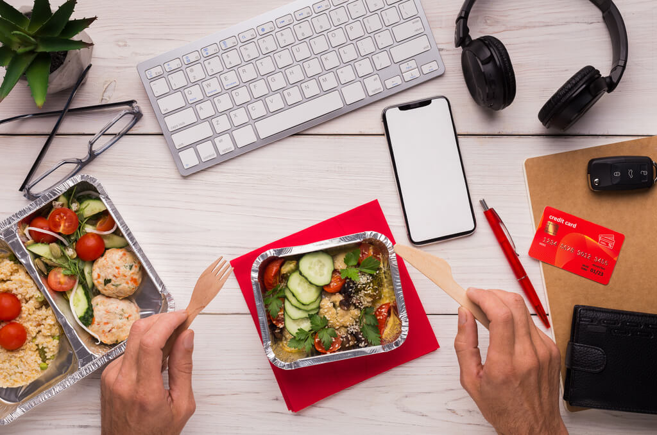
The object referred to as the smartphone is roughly 144 millimetres long.
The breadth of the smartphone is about 69 millimetres.
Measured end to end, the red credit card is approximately 87 millimetres.
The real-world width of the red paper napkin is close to 174 millimetres.
